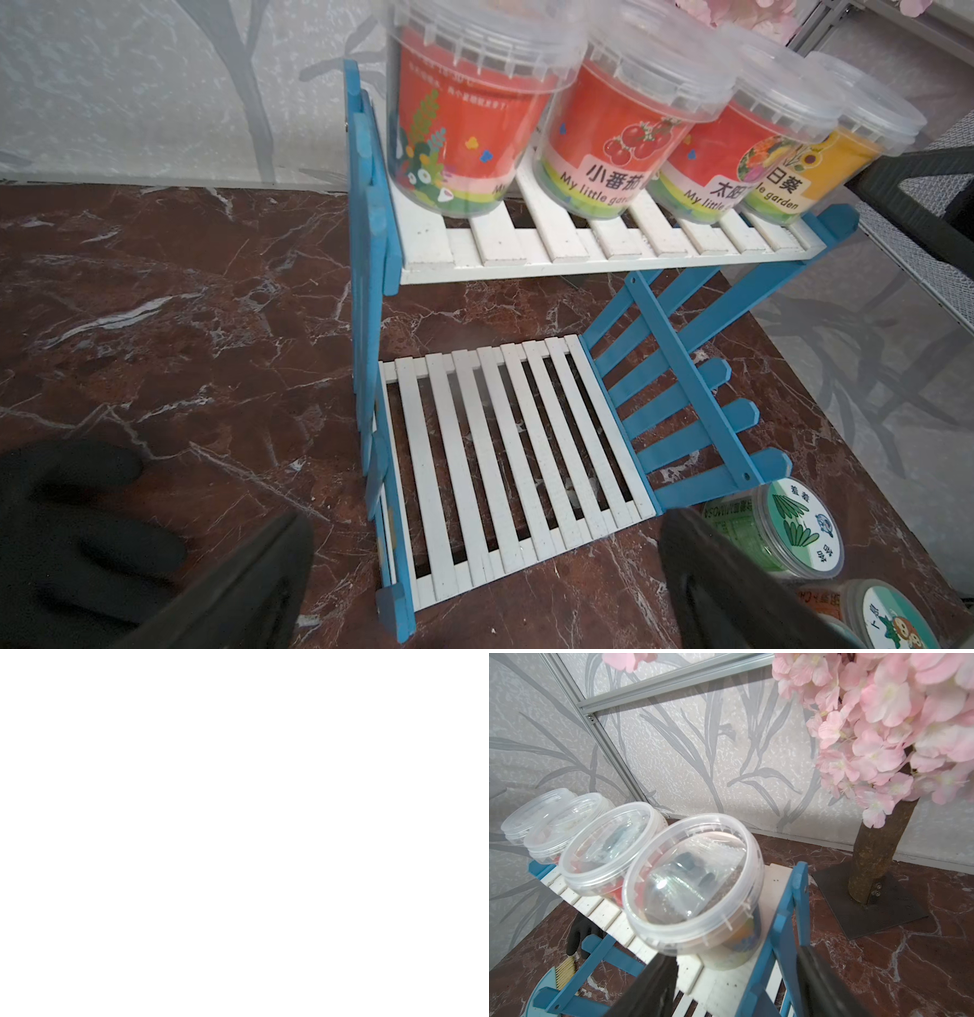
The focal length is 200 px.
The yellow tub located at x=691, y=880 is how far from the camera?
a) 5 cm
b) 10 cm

b) 10 cm

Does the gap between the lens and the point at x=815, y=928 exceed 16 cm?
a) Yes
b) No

a) Yes

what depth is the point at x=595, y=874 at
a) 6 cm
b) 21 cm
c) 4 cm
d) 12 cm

d) 12 cm

